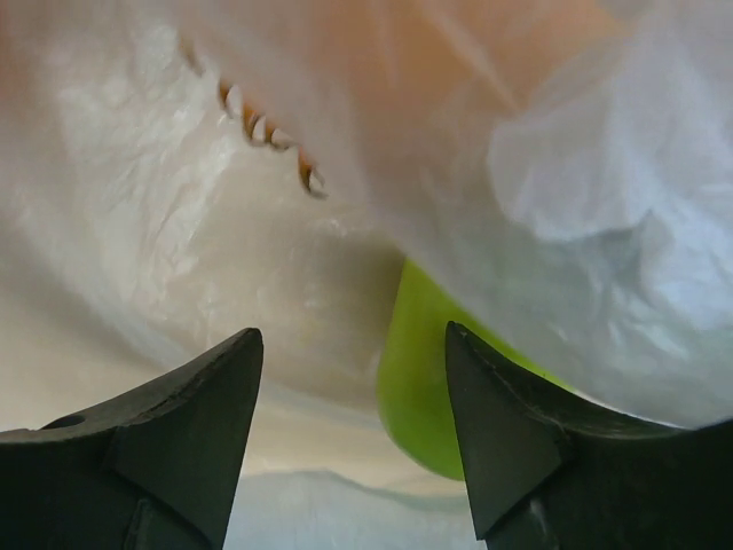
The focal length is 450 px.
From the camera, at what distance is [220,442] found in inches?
4.21

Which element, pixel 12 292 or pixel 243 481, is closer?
pixel 12 292

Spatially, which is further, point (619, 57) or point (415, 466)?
point (415, 466)

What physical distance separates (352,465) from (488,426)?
17.1 centimetres

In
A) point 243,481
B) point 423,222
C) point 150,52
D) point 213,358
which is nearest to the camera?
point 213,358

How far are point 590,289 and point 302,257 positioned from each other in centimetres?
12.3

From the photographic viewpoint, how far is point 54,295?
7.16 inches

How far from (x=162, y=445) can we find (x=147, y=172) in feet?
0.390

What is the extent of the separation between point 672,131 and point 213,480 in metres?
0.198

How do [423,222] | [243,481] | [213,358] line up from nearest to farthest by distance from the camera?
[213,358] → [423,222] → [243,481]

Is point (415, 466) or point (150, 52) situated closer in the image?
point (150, 52)

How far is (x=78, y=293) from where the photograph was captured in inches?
7.19

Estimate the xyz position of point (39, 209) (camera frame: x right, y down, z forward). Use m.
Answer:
(-0.122, -0.026, 0.165)

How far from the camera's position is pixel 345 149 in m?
0.167

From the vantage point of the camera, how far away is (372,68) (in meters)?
0.154

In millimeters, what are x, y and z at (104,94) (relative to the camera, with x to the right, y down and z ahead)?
(-89, -62, 151)

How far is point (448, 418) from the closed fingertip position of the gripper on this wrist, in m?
0.049

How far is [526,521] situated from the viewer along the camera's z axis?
7.5cm

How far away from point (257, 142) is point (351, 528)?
231mm

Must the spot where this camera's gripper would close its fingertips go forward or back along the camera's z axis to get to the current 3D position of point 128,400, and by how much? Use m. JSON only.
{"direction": "back", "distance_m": 0.062}

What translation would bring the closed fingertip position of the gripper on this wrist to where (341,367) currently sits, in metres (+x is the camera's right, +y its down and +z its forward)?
(-0.007, 0.023, 0.065)

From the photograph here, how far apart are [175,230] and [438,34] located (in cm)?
11.9

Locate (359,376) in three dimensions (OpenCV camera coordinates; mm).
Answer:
(-5, 47, 218)

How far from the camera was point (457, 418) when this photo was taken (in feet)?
0.433

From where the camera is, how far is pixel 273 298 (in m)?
0.194

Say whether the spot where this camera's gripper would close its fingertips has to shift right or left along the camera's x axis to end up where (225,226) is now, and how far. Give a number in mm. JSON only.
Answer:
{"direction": "left", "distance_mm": 51}

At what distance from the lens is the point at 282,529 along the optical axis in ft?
0.873
